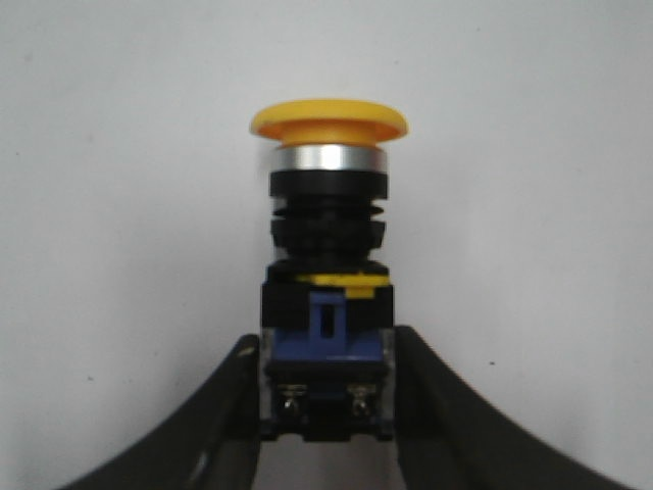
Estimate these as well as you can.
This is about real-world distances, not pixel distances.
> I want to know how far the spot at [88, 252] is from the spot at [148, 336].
29 mm
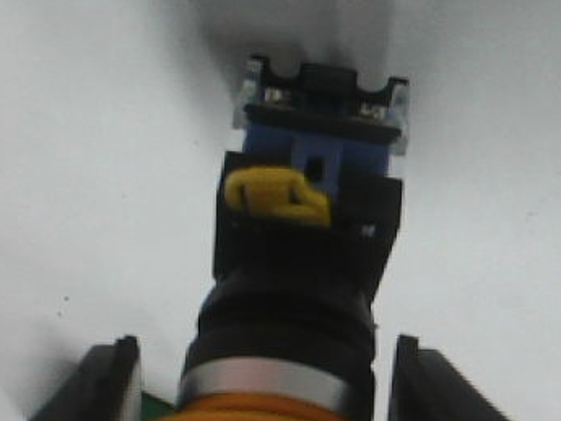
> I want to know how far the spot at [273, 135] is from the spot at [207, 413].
47 mm
